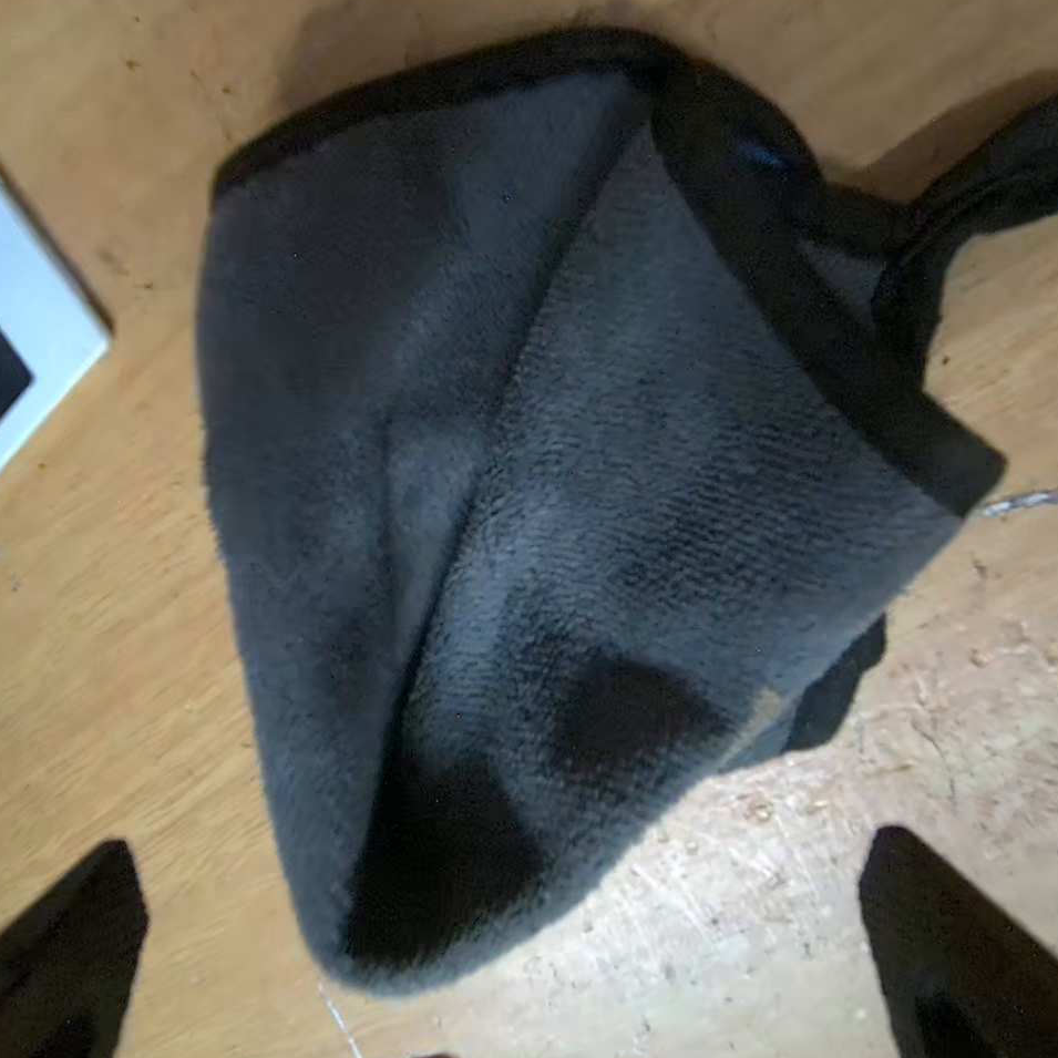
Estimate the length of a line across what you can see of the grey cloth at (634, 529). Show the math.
Real size ≈ 14.9 cm
Endpoints: (594, 887), (688, 51)
Size in pixels = √((688 - 594)² + (887 - 51)²) = 841 px
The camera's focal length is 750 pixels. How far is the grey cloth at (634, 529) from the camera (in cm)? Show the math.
Distance from the camera = focal length × real size / size in pixels = 750 × 14.9 / 841 = 13.3 cm
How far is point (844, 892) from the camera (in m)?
0.173
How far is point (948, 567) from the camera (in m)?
0.156
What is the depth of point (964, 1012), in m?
0.076
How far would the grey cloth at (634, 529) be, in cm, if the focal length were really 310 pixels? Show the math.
Distance from the camera = focal length × real size / size in pixels = 310 × 14.9 / 841 = 5.5 cm
